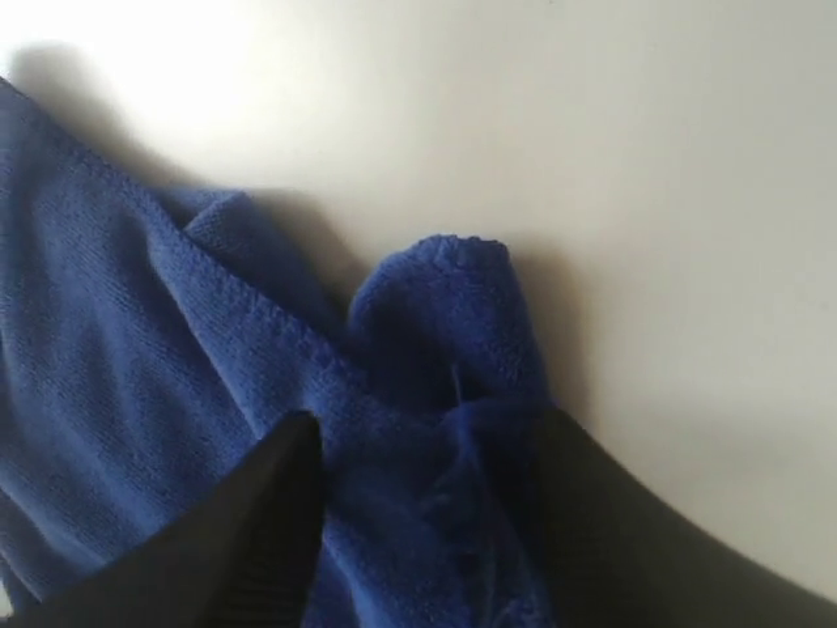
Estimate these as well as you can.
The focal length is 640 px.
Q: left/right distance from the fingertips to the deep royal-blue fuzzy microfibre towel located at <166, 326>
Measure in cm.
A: left: 6.0 cm
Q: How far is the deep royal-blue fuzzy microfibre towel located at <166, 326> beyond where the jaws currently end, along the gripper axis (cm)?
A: 3.8 cm
